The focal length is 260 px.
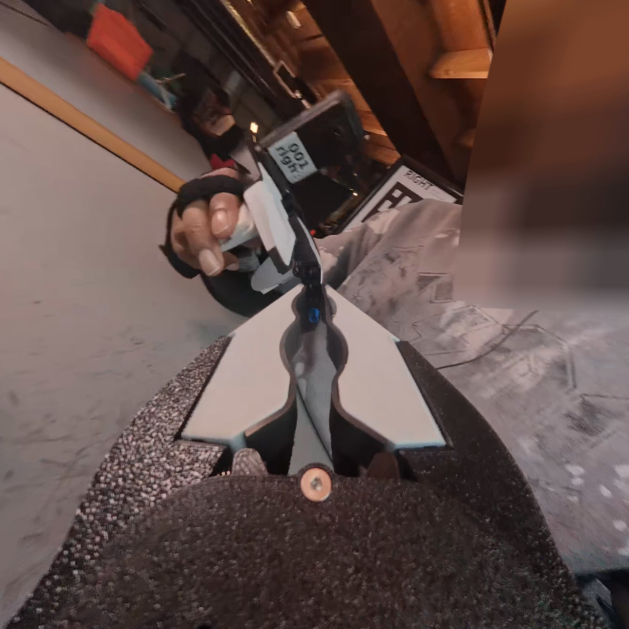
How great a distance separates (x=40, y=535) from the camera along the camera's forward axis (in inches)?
4.25

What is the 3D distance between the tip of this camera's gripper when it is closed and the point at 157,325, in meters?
0.170

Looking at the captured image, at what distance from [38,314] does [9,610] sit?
155mm

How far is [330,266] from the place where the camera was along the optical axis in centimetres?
41.4

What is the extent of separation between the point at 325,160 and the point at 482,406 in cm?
25.9

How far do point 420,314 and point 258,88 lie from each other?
20.934ft

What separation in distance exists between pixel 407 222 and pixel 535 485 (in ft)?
0.976

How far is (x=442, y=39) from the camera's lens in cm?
329.4

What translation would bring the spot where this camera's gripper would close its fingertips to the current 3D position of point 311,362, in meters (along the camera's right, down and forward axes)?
(-0.004, 0.073, 0.168)

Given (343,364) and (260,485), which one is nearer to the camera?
(260,485)

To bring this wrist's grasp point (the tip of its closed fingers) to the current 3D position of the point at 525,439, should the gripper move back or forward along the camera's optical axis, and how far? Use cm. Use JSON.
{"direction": "forward", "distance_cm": 5.5}

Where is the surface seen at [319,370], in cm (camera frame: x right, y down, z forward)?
(0.6, 6.5, 30.8)

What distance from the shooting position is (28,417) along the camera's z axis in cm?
13.3

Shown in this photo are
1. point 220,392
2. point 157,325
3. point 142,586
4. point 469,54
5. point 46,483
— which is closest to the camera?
point 142,586

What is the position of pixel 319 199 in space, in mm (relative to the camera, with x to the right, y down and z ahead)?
(24, -535, 1225)

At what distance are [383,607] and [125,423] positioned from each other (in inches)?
6.98

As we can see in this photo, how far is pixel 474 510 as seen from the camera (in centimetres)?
5.2

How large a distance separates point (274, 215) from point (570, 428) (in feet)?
0.865

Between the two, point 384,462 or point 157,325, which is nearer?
point 384,462

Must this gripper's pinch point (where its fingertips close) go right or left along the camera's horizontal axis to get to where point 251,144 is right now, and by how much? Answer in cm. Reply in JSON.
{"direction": "left", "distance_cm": 4.8}

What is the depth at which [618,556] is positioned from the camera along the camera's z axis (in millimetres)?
172

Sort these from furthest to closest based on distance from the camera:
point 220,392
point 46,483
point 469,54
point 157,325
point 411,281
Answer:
1. point 469,54
2. point 411,281
3. point 157,325
4. point 46,483
5. point 220,392

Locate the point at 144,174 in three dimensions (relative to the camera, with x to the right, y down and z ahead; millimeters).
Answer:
(-341, -280, 528)

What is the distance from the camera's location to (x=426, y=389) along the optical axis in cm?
7.7

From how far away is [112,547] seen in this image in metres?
0.043

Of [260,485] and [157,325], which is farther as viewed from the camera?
[157,325]

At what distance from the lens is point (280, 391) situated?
7.6 cm
